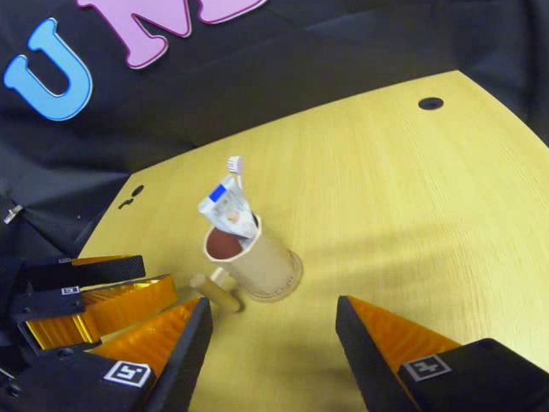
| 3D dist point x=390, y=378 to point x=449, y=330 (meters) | 0.21 |
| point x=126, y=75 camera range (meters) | 0.53 |
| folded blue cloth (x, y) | No folded blue cloth in this image |
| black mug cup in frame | NO |
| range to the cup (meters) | 0.30 |
